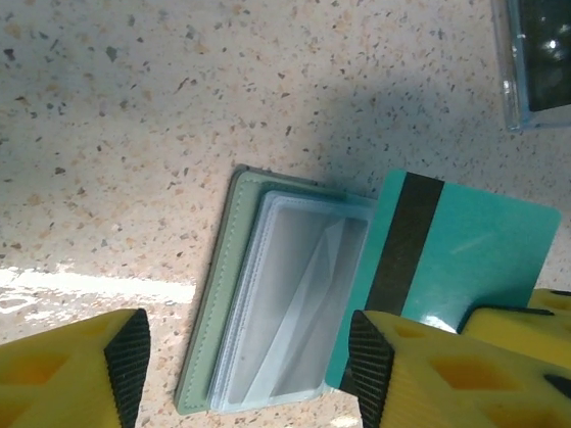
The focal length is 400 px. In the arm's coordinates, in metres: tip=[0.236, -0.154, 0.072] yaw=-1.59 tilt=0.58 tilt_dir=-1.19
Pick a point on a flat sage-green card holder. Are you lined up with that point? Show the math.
Flat sage-green card holder: at (220, 288)
Spot straight below the gripper: (161, 241)
Error right in the picture ≈ 0.020 m
Error up in the picture ≈ -0.022 m
Picture right, in the arm's axes = (cos(yaw), sin(yaw)) = (cos(-1.59), sin(-1.59)) = (-0.019, -1.000)
Picture up, in the arm's axes = (-sin(yaw), cos(yaw)) = (1.000, -0.019)
Move = error right × picture right + error up × picture up = 0.020 × (-0.019, -1.000) + (-0.022) × (1.000, -0.019) = (-0.022, -0.020) m
Target = tip + move = (0.236, -0.154) + (-0.022, -0.020) = (0.214, -0.174) m
Length of the move = √((-0.022)² + (-0.020)²) = 0.030 m
Lined up (within 0.02 m)? 0.030 ≥ 0.02, so no
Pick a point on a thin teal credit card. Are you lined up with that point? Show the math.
Thin teal credit card: at (458, 250)
Spot straight below the gripper: (161, 241)
Error right in the picture ≈ 0.080 m
Error up in the picture ≈ 0.003 m
Picture right, in the arm's axes = (cos(yaw), sin(yaw)) = (cos(-1.59), sin(-1.59)) = (-0.019, -1.000)
Picture up, in the arm's axes = (-sin(yaw), cos(yaw)) = (1.000, -0.019)
Move = error right × picture right + error up × picture up = 0.080 × (-0.019, -1.000) + 0.003 × (1.000, -0.019) = (0.001, -0.080) m
Target = tip + move = (0.236, -0.154) + (0.001, -0.080) = (0.237, -0.234) m
Length of the move = √(0.001² + (-0.080)²) = 0.080 m
Lined up (within 0.02 m)? 0.080 ≥ 0.02, so no
